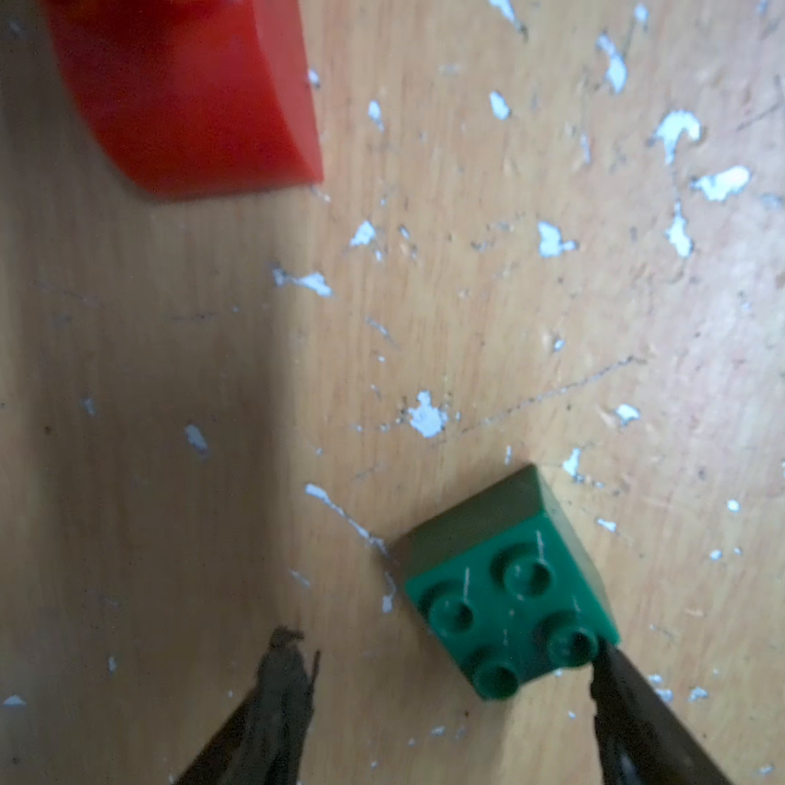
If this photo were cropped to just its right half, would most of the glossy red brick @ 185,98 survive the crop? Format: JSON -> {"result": "no"}
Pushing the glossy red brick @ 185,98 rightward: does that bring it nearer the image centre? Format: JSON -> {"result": "yes"}
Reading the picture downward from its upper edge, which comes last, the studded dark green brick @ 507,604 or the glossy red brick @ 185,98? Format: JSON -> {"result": "the studded dark green brick"}
